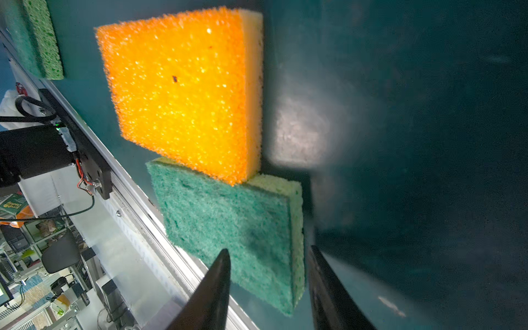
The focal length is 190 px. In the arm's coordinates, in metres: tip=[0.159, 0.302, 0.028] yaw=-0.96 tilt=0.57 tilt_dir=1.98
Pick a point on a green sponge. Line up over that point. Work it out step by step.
Green sponge: at (228, 228)
Where the gripper would land: (265, 260)
Gap right in the picture ≈ -0.023 m
Gap up in the picture ≈ 0.009 m
Picture right, in the arm's axes = (cos(yaw), sin(yaw)) = (cos(-0.96), sin(-0.96)) = (0.574, -0.819)
Picture up, in the arm's axes = (-sin(yaw), cos(yaw)) = (0.819, 0.574)
Move = gap right * picture right + gap up * picture up = -0.023 * (0.574, -0.819) + 0.009 * (0.819, 0.574) = (-0.006, 0.024) m
Target = tip + move = (0.159, 0.302) + (-0.006, 0.024) = (0.153, 0.326) m
Length of the move = sqrt((-0.006)^2 + 0.024^2) = 0.025 m
Lined up before the move (within 0.02 m)? 0.025 >= 0.02, so no
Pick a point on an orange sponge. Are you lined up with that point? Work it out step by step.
Orange sponge: at (183, 91)
Where the gripper would land: (265, 260)
Gap right in the picture ≈ -0.042 m
Gap up in the picture ≈ 0.077 m
Picture right, in the arm's axes = (cos(yaw), sin(yaw)) = (cos(-0.96), sin(-0.96)) = (0.574, -0.819)
Picture up, in the arm's axes = (-sin(yaw), cos(yaw)) = (0.819, 0.574)
Move = gap right * picture right + gap up * picture up = -0.042 * (0.574, -0.819) + 0.077 * (0.819, 0.574) = (0.039, 0.079) m
Target = tip + move = (0.159, 0.302) + (0.039, 0.079) = (0.198, 0.381) m
Length of the move = sqrt(0.039^2 + 0.079^2) = 0.088 m
Lined up (within 0.02 m)? 0.088 >= 0.02, so no
